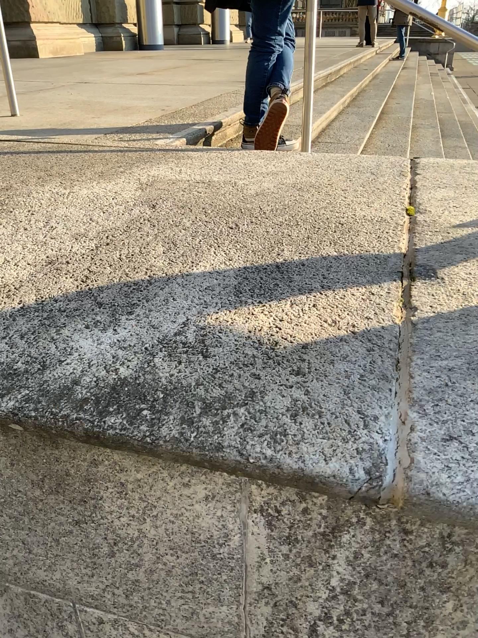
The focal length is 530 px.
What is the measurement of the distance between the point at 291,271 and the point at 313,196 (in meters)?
0.41

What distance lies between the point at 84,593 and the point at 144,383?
57cm

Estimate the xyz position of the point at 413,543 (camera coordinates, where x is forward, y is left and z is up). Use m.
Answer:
(0.67, -0.22, -0.29)

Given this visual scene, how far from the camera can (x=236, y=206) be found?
116 centimetres

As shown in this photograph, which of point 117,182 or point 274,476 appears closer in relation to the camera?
point 274,476

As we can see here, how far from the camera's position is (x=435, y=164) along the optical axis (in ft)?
5.11

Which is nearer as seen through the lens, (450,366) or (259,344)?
(450,366)

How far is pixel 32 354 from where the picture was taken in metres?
0.68

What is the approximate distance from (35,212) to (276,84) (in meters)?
1.63

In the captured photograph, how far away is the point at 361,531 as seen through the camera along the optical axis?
68cm

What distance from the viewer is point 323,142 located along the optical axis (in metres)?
3.50

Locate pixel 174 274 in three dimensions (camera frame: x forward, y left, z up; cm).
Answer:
(87, 10, 6)

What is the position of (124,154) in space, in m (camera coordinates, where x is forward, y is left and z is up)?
(1.69, 0.36, 0.50)

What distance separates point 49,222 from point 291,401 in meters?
0.75

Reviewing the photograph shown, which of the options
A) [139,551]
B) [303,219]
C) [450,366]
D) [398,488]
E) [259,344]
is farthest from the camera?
[303,219]

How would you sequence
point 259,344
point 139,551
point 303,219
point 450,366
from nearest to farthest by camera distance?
point 450,366
point 259,344
point 139,551
point 303,219

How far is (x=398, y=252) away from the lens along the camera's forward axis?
0.93 meters

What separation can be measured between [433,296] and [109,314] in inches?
18.7

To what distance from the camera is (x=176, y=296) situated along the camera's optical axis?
2.62 ft

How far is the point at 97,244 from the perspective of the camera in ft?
3.25

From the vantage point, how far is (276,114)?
7.95ft

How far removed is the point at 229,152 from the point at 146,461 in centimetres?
124

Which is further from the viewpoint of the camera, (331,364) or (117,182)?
(117,182)
